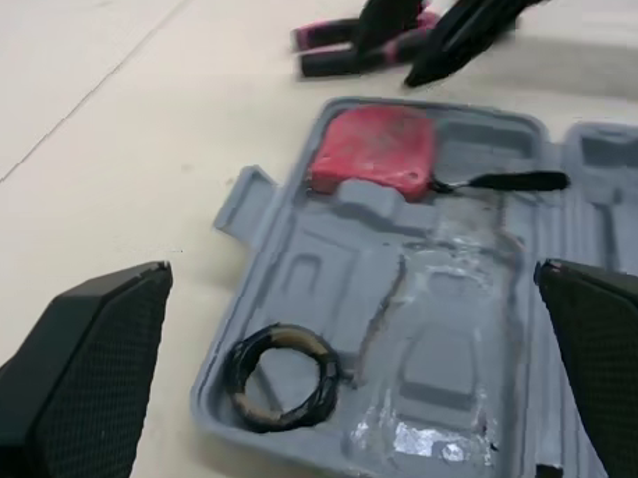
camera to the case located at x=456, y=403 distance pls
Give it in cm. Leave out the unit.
19.8

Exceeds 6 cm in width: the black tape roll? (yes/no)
no

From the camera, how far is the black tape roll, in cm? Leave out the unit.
21.2

